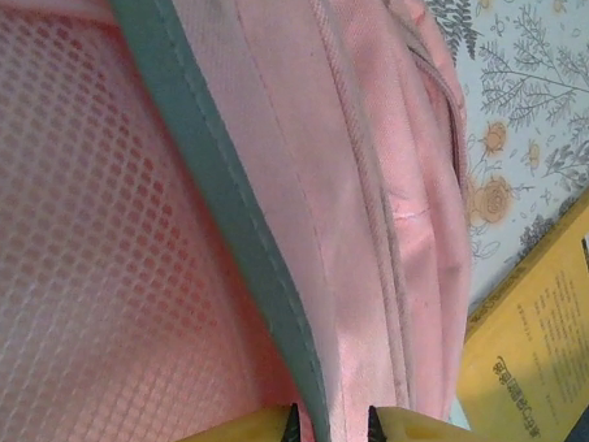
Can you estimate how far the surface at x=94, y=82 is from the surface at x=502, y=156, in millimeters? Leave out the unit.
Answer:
271
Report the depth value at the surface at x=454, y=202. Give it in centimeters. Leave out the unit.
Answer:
18.2
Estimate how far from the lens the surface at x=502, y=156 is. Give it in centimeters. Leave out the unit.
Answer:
31.3
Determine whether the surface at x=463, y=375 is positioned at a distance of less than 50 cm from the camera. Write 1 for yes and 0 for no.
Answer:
1
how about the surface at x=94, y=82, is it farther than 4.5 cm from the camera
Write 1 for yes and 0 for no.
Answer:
1
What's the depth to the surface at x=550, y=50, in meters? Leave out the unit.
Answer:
0.331
